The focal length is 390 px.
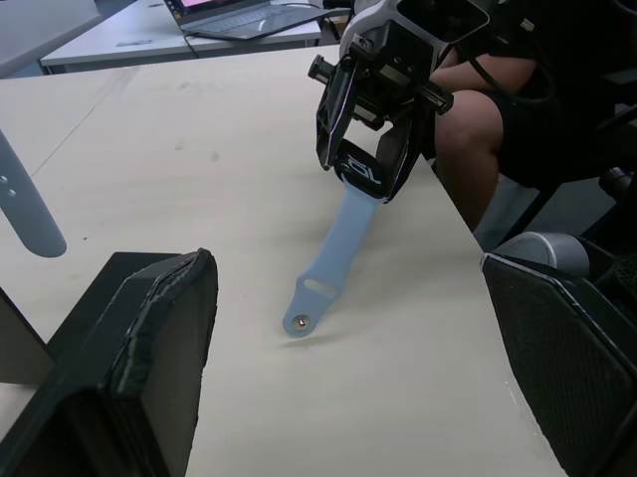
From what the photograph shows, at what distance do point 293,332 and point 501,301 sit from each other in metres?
0.145

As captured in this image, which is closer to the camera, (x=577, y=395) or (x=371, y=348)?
(x=577, y=395)

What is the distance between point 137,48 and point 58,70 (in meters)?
0.232

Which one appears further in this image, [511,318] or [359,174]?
[359,174]

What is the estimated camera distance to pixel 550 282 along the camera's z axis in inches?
2.90

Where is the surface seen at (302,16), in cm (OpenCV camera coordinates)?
(-3.4, -58.9, 102.7)

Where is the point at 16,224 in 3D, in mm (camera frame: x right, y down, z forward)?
(-127, -6, 165)

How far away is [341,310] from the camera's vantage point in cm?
23.2

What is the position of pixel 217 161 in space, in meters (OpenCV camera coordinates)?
(-0.098, -0.077, 0.392)

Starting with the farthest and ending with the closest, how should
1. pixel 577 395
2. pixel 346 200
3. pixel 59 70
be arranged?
pixel 59 70
pixel 346 200
pixel 577 395

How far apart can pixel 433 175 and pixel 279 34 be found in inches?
29.34

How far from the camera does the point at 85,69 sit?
3.157 feet

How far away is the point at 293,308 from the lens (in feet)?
0.710

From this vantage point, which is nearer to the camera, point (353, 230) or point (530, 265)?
point (530, 265)

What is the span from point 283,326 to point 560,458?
0.161 meters

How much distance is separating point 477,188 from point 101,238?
81.7cm

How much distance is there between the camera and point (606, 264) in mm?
364

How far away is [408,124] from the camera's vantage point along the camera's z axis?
0.242 metres

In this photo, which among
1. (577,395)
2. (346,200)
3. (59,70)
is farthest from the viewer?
(59,70)

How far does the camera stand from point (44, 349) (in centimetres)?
17.7

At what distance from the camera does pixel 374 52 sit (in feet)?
0.748

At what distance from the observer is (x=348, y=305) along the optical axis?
0.770 ft

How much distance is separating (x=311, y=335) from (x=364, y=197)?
3.25 inches
